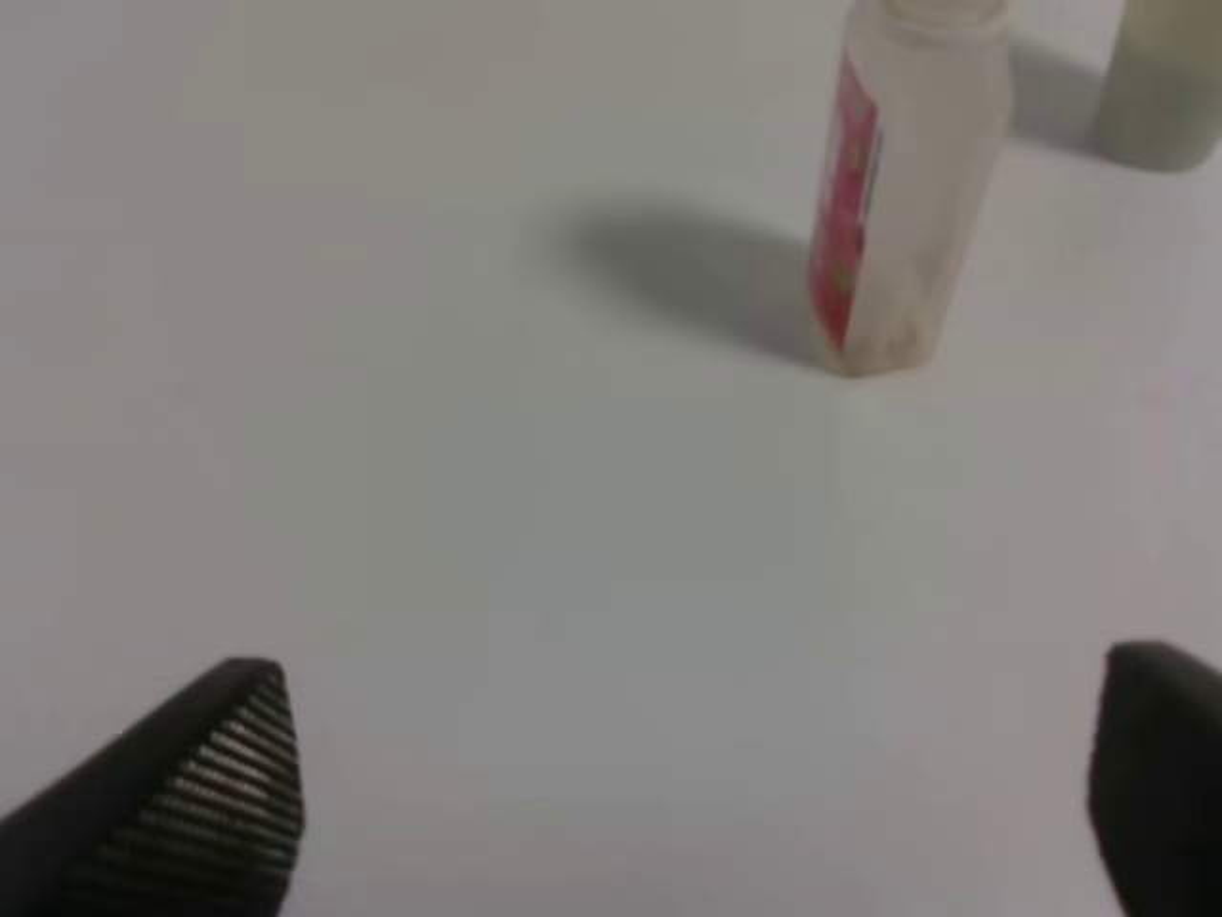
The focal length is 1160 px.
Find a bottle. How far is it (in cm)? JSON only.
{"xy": [927, 86], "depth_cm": 34.2}
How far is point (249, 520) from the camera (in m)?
0.403
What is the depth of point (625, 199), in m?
0.507
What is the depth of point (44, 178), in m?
0.518
